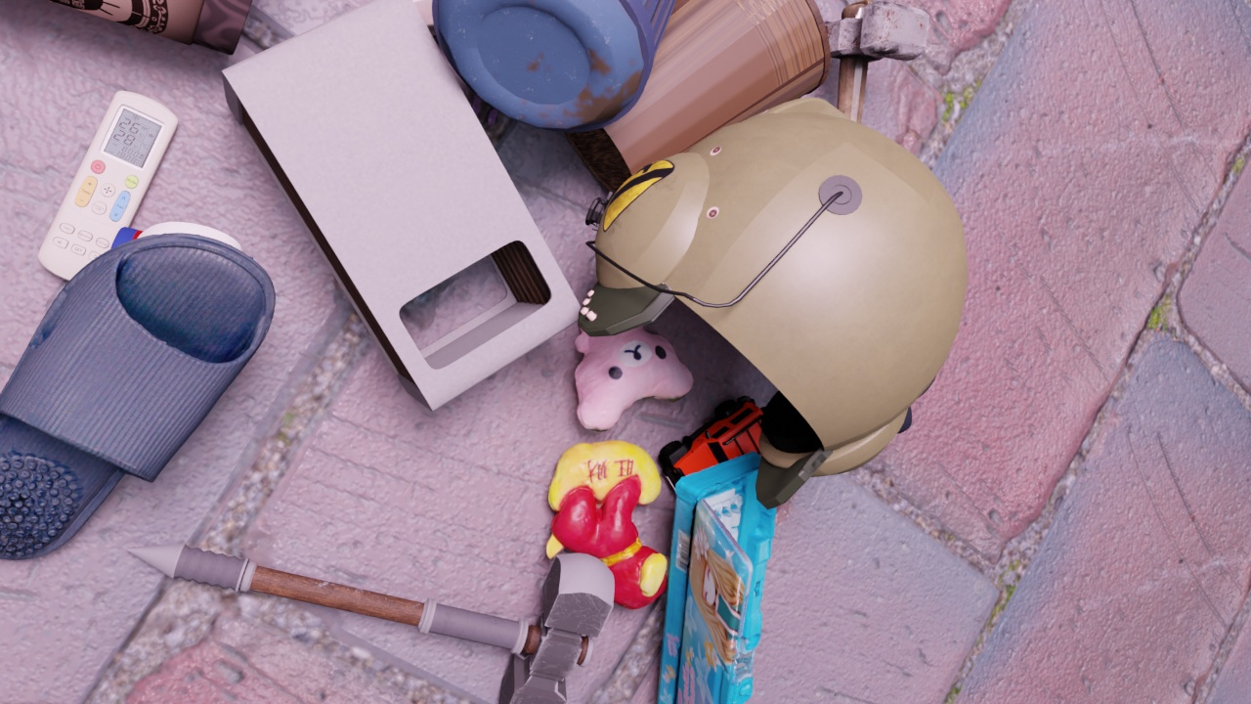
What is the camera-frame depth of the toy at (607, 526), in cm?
69.4
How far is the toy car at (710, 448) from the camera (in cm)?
73.0
